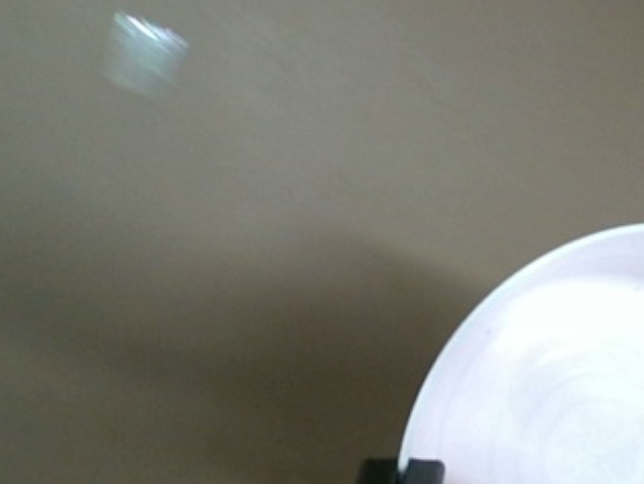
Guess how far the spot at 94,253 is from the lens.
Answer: ~37.3cm
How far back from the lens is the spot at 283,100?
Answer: ~37.5cm
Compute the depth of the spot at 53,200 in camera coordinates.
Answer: ~36.9cm
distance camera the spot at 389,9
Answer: ~37.5cm
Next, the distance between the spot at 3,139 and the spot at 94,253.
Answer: ~6.2cm
